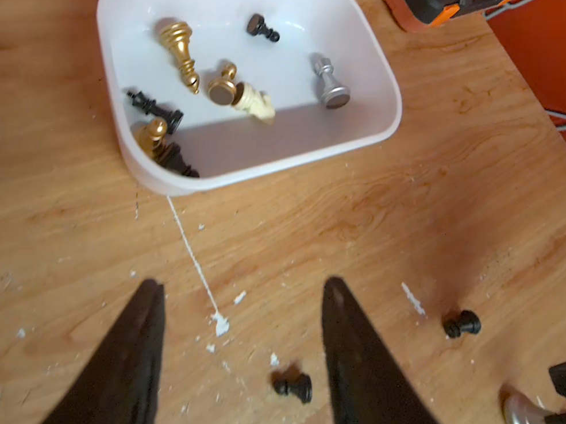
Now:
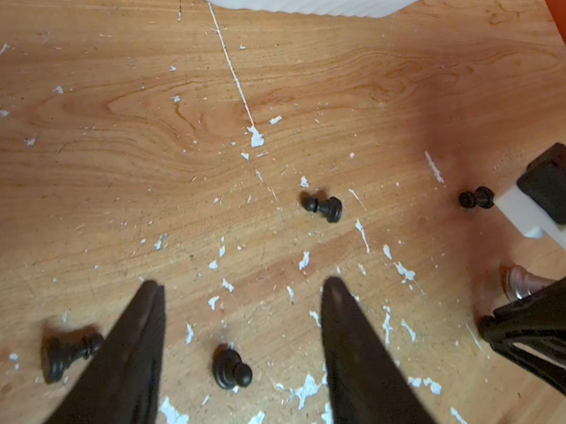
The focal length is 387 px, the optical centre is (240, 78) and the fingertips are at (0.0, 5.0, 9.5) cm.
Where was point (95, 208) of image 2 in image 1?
out of view
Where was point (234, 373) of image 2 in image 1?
out of view
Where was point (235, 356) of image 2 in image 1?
out of view
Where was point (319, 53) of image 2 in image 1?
[280, 207]
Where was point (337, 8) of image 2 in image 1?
[291, 164]
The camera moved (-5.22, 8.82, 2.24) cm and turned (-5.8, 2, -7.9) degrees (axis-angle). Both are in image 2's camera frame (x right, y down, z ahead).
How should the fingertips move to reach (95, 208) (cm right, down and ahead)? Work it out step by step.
Same point in image 1: out of view, so can't triangulate
Estimated depth ≈ 19.3 cm
Right of the camera ≈ -7.3 cm
Down from the camera ≈ 6.1 cm
From the fingertips = (right, down, depth) - fingertips = (-7.3, 6.1, 19.3) - (0.0, 5.0, 9.5) = (-7.3, 1.1, 9.8) cm
Between the fingers? no
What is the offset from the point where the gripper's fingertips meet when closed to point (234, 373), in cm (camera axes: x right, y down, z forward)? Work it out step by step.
Same point in image 1: out of view, so can't triangulate
Estimated depth ≈ 18.4 cm
Right of the camera ≈ -0.3 cm
Down from the camera ≈ 13.2 cm
From the fingertips = (right, down, depth) - fingertips = (-0.3, 13.2, 18.4) - (0.0, 5.0, 9.5) = (-0.3, 8.2, 8.9) cm
Between the fingers? no
